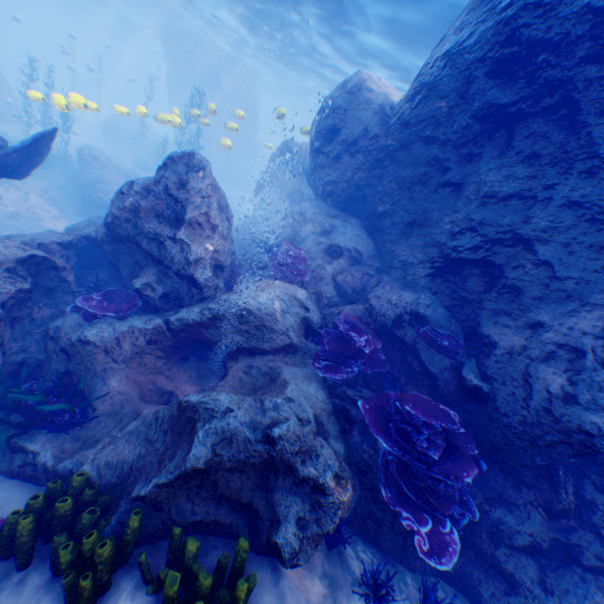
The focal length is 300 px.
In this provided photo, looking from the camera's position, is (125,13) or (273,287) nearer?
(273,287)

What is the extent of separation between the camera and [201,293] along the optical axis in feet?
21.8

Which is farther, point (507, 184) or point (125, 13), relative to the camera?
point (125, 13)

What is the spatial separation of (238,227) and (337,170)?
22.2ft

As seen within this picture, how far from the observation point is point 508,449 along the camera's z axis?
14.8ft

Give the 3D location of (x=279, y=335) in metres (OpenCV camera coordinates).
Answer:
(-0.43, 0.65, 5.83)

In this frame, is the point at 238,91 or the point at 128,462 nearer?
the point at 128,462

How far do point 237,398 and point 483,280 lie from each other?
489 cm

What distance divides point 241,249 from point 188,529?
965 cm

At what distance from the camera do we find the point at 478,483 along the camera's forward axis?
16.6 feet

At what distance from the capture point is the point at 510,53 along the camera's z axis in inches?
203

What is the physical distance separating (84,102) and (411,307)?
43.3 ft

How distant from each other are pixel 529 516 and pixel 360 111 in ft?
31.4

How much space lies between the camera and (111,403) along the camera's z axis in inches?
217

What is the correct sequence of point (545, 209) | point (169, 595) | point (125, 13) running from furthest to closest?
point (125, 13) → point (545, 209) → point (169, 595)

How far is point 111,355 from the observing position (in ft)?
19.0

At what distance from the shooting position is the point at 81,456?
4.21 metres

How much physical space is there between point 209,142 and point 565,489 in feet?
125

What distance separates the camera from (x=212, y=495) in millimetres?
3824

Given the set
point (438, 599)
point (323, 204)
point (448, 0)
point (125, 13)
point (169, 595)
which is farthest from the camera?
point (125, 13)

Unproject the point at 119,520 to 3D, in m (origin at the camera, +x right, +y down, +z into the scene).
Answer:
(-2.12, 2.53, 3.50)

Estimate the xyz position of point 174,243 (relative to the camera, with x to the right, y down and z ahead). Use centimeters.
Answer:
(-266, -121, 627)

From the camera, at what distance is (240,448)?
12.2 ft
